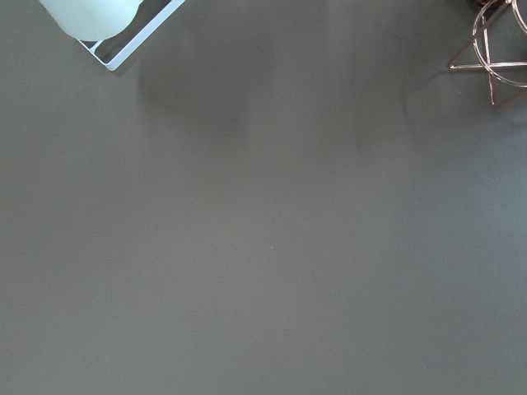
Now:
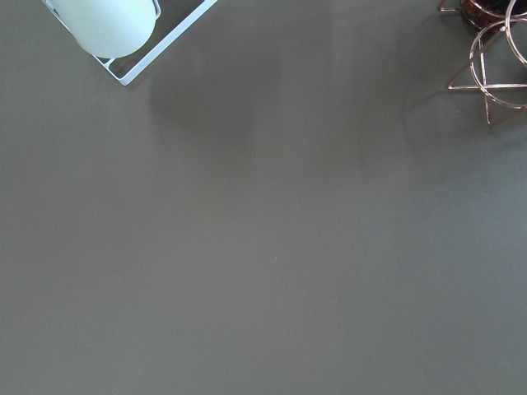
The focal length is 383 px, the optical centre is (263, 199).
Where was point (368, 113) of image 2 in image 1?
[366, 96]
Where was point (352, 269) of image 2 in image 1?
[352, 258]
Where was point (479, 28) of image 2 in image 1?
[482, 3]
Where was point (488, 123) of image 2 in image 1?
[492, 103]
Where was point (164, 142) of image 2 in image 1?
[154, 130]
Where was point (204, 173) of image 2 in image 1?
[196, 161]
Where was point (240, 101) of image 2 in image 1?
[233, 85]
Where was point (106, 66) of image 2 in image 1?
[92, 51]
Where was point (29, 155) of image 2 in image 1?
[14, 146]
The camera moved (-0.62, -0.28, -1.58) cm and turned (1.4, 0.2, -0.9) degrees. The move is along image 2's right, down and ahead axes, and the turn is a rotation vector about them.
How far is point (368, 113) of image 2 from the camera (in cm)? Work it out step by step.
Match in image 1: (366, 96)
Lens distortion: small
Corrected for the turn = (366, 96) rotated by (-1.4, -0.2, 0.9) degrees = (365, 108)
Disparity in y = 108 - 113 = -5 px, too small to triangulate
Depth by eye ≈ 40.7 cm
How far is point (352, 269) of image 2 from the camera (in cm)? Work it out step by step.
Match in image 1: (352, 258)
Lens distortion: small
Corrected for the turn = (352, 258) rotated by (-1.4, -0.2, 0.9) degrees = (350, 269)
Disparity in x = 350 - 352 = -2 px, too small to triangulate
Depth by eye ≈ 38.8 cm
